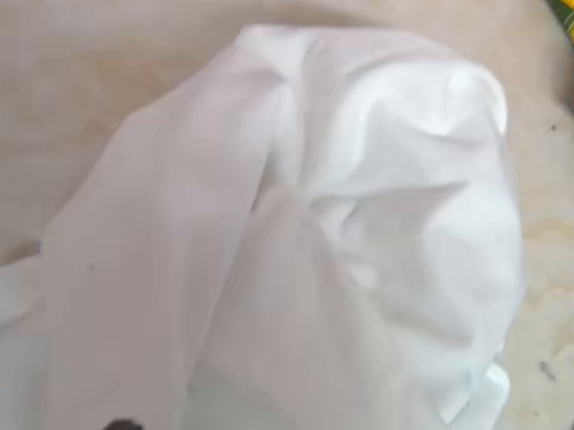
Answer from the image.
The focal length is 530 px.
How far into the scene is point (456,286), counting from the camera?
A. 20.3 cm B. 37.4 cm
A.
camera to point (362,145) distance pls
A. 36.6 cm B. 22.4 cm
B.
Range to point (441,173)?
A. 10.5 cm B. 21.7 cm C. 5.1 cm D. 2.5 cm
B.
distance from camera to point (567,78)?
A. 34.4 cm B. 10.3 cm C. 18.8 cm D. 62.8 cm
A.
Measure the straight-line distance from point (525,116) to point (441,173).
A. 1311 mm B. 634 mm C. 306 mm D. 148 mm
D.
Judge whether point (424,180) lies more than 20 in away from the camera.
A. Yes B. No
B.
